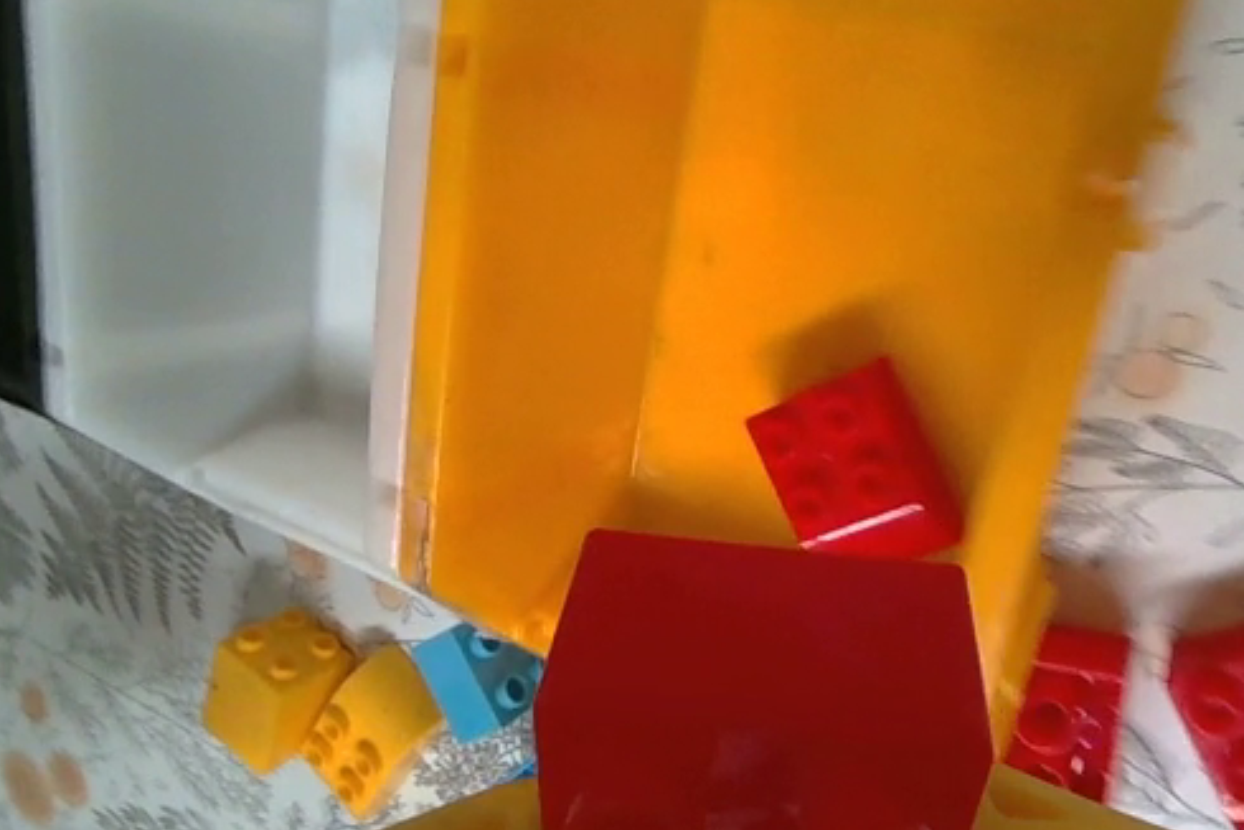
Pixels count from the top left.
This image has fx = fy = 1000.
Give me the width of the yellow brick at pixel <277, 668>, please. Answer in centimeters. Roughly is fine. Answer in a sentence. Edge to edge, the yellow brick at pixel <277, 668> spans 5cm.
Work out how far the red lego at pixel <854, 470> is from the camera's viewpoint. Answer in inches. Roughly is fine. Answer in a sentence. The estimated depth of the red lego at pixel <854, 470> from the camera is 9in.
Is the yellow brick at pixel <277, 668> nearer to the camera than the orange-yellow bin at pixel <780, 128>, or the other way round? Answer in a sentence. Between the orange-yellow bin at pixel <780, 128> and the yellow brick at pixel <277, 668>, the one closer to the camera is the orange-yellow bin.
